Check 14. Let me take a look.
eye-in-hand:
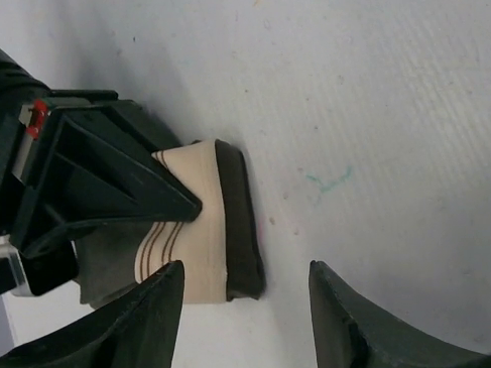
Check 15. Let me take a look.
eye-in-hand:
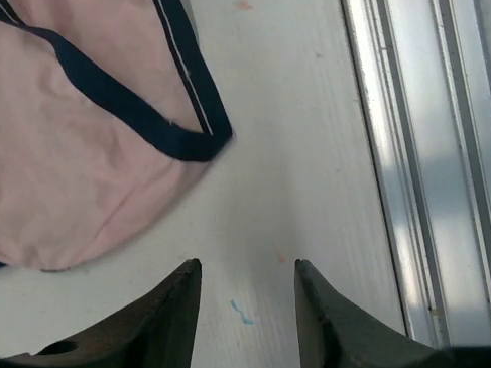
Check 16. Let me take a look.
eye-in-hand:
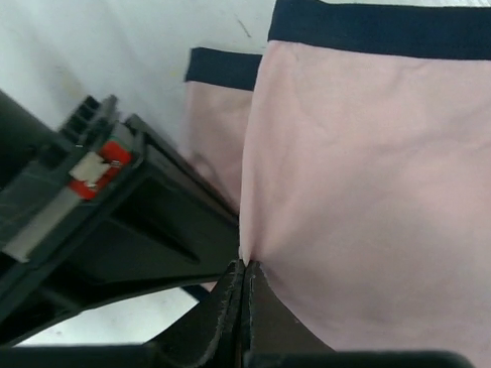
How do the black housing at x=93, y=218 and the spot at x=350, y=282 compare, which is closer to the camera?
The black housing at x=93, y=218.
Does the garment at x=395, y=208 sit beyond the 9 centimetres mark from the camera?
Yes.
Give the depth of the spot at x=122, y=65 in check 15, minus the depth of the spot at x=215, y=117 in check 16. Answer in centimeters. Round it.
3 centimetres.
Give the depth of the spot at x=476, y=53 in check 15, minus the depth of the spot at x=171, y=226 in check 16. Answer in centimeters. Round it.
3 centimetres.
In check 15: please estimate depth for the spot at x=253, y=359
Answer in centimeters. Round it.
21 centimetres.
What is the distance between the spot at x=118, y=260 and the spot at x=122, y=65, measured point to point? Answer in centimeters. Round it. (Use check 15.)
10 centimetres.
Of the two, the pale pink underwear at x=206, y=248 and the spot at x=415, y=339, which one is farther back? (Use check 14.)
The pale pink underwear at x=206, y=248.
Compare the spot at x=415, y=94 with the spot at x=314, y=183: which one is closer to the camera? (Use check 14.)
The spot at x=415, y=94.
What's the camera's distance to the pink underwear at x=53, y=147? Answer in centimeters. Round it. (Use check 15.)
22 centimetres.
